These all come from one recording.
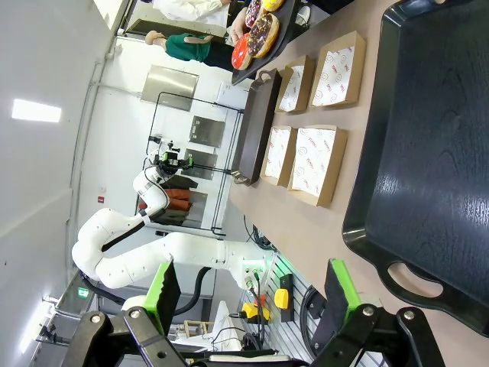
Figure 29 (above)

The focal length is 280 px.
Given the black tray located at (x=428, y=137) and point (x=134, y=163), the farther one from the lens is point (x=134, y=163).
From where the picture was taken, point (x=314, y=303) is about 67 cm away.
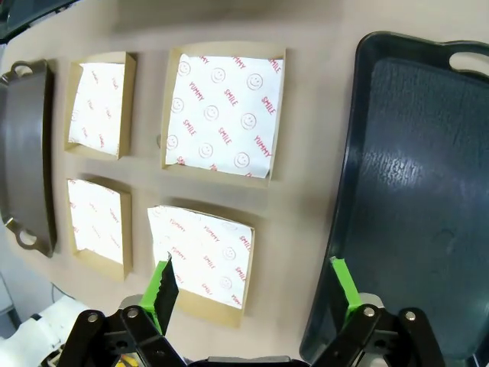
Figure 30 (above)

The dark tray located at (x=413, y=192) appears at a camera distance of 25 cm.
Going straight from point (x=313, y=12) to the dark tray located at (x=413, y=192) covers 21 cm.
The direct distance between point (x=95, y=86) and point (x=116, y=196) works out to 17 cm.
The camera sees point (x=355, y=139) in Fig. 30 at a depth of 24 cm.
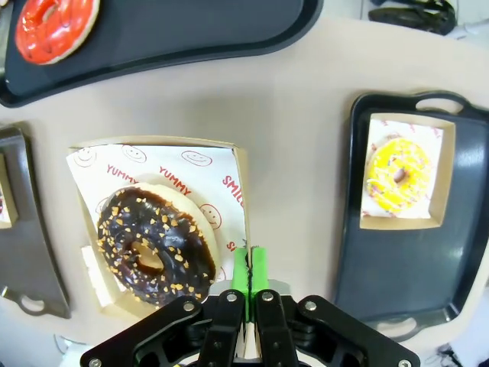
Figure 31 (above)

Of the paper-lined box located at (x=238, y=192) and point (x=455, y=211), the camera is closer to the paper-lined box located at (x=238, y=192).
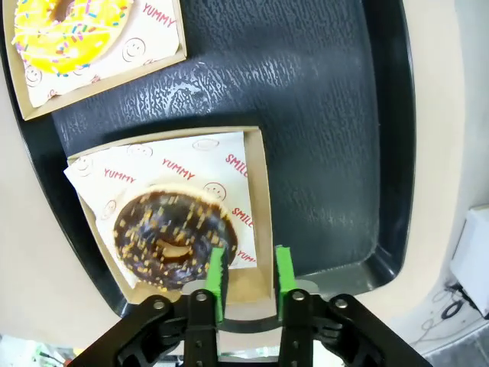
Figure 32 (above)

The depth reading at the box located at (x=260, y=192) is 18 cm.
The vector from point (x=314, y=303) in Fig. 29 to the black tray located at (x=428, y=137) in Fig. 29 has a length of 53 cm.
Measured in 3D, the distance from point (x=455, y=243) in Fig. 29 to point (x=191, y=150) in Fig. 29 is 429 cm.
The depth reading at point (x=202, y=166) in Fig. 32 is 17 cm.
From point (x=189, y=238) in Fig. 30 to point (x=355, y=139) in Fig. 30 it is 23 cm.
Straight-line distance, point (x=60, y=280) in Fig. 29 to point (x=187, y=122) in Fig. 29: 320 cm.
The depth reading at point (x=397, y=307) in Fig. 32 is 30 cm.
